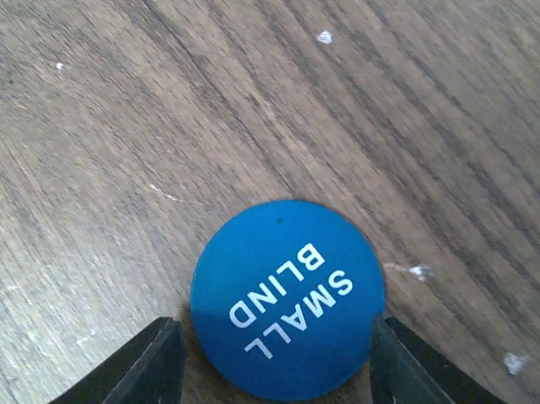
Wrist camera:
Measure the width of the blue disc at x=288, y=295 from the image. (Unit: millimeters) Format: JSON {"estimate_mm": 43}
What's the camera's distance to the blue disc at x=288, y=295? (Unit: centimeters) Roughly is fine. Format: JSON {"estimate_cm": 9}
